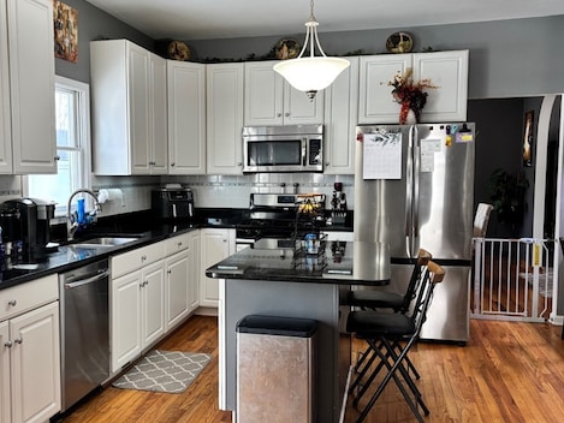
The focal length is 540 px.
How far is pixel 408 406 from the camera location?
3221 mm

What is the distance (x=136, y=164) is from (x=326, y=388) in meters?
2.54

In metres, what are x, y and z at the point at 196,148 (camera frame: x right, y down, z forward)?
(-0.83, -0.61, 5.15)

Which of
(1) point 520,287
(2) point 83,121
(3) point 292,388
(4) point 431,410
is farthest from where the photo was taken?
(1) point 520,287

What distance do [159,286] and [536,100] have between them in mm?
6363

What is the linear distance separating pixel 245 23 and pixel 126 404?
339 centimetres

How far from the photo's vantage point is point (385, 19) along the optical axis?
4829 mm

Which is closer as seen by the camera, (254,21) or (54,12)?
(54,12)

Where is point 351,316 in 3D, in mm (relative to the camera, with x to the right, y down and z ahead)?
(379, 576, 2971)

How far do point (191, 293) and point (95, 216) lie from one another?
4.01 ft

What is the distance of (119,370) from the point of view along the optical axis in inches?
137

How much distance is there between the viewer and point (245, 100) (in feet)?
16.7

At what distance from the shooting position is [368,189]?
4533mm

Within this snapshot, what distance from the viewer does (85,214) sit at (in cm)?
396

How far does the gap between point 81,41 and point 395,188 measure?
2760mm

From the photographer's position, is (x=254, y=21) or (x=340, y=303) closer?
(x=340, y=303)

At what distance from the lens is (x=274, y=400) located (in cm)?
253

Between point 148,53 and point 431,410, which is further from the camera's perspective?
point 148,53

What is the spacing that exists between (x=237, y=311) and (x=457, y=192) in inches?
92.4

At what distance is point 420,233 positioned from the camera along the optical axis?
4.45 metres

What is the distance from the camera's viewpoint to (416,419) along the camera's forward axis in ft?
9.90

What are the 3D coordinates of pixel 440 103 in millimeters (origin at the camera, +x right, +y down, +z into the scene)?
(1353, -922, 4712)

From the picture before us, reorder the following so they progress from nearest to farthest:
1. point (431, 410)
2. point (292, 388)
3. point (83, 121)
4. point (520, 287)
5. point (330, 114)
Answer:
point (292, 388), point (431, 410), point (83, 121), point (330, 114), point (520, 287)
